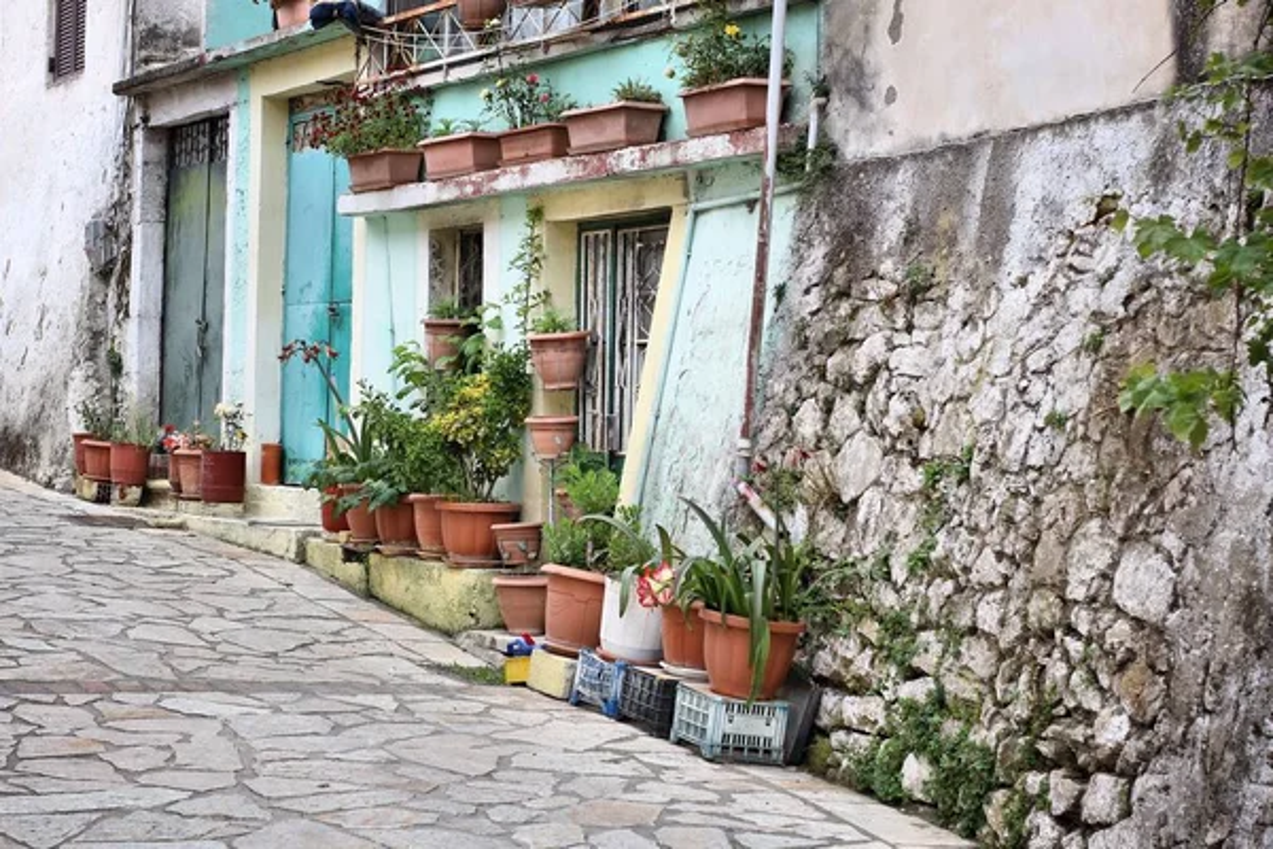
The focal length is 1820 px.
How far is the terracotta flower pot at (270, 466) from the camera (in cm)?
1407.8
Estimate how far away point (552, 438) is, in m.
10.54
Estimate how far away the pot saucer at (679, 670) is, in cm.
846.9
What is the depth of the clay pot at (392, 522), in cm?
1139.8
